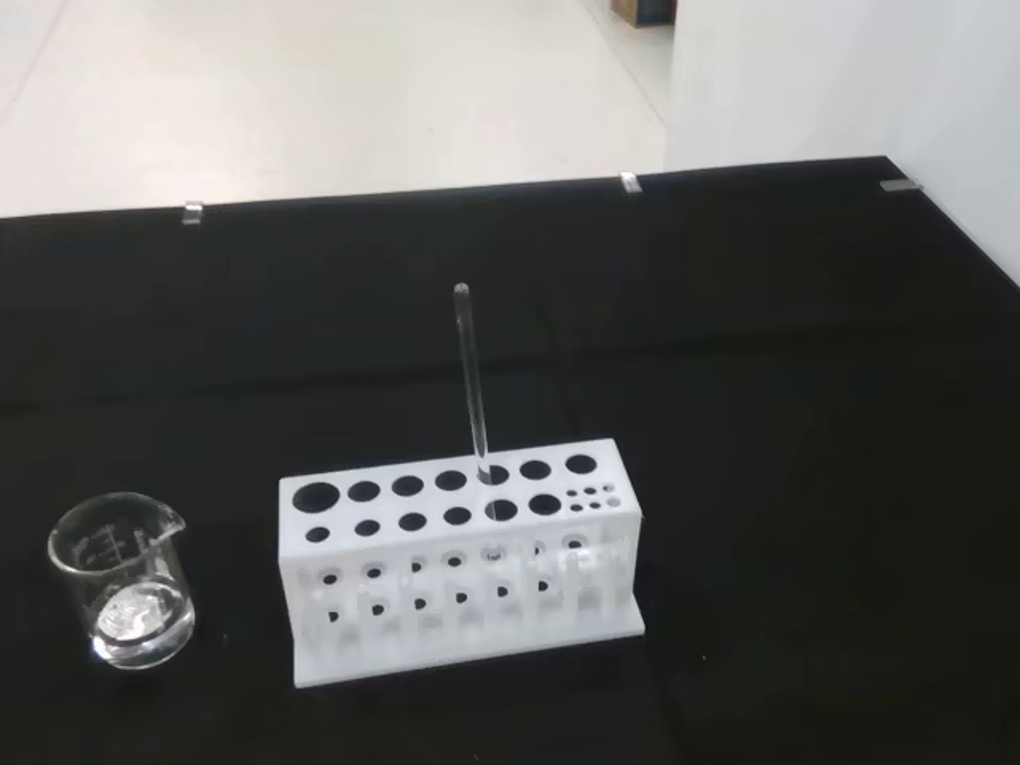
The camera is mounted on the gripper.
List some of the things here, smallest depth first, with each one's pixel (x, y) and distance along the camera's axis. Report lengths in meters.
glass stirring rod: [462, 303]; 0.541 m
white test tube rack: [410, 566]; 0.615 m
glass beaker: [115, 552]; 0.644 m

